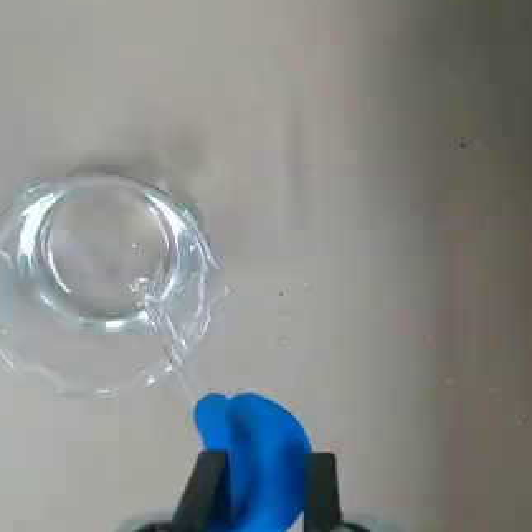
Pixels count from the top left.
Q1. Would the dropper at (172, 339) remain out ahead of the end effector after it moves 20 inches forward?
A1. No

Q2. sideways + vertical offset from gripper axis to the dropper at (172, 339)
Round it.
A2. Left: 7 centimetres and down: 2 centimetres

